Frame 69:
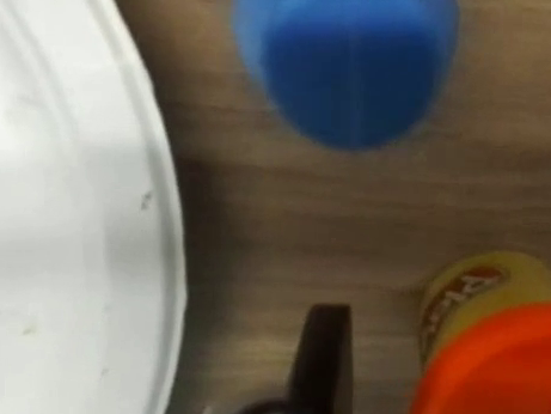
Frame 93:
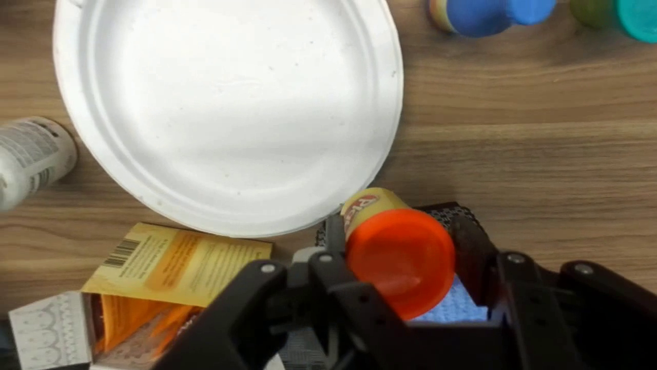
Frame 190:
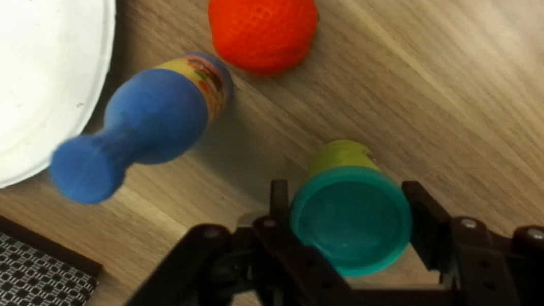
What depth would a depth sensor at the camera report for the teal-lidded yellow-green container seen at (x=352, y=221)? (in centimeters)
15.7
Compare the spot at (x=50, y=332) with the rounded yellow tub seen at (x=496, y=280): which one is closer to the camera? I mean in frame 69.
rounded yellow tub seen at (x=496, y=280)
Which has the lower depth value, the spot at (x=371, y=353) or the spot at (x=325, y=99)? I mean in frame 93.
spot at (x=371, y=353)
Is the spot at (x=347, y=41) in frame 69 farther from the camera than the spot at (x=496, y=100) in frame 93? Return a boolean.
false
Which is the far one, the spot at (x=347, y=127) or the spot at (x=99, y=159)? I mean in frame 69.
spot at (x=99, y=159)
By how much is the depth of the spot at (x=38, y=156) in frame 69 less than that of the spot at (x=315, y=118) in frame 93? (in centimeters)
7.3
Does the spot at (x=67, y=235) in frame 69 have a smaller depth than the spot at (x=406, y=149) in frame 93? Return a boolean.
true
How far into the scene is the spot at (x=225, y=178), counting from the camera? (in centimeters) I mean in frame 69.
19.7
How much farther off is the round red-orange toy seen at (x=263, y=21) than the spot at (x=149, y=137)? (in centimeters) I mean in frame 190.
2.4
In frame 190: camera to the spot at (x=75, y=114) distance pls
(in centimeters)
18.0
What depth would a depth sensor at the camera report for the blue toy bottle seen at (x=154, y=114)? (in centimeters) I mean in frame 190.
11.6
